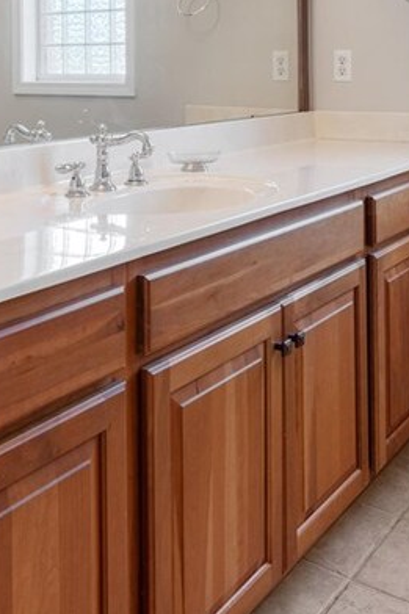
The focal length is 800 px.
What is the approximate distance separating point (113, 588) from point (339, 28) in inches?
77.2

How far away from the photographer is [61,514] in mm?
1152

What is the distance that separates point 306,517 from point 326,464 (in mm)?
122

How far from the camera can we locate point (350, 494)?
1.95 meters

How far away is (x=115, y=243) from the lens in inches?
47.6

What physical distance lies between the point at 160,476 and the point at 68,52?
1.00 m

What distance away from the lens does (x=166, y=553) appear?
4.43ft

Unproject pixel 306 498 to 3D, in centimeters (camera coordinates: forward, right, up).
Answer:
(176, 21, -38)

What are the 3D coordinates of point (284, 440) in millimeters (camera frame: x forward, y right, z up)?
(1637, 158, -251)

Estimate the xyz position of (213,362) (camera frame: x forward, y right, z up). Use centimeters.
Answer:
(140, 2, -9)

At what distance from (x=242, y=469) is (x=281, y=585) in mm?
526

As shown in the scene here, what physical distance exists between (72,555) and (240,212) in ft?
1.98

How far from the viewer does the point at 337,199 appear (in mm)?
1750

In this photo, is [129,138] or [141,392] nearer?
[141,392]

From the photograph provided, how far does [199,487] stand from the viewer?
1413 mm

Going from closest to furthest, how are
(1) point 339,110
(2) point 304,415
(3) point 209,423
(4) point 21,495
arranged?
(4) point 21,495, (3) point 209,423, (2) point 304,415, (1) point 339,110

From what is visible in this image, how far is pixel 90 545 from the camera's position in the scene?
1.21 m

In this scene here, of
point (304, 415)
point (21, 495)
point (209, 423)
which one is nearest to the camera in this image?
point (21, 495)

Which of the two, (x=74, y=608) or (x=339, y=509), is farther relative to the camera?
(x=339, y=509)

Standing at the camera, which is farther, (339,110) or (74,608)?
(339,110)

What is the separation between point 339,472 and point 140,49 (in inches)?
44.0

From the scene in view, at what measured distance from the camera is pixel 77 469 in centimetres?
117

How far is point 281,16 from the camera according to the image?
8.13 ft
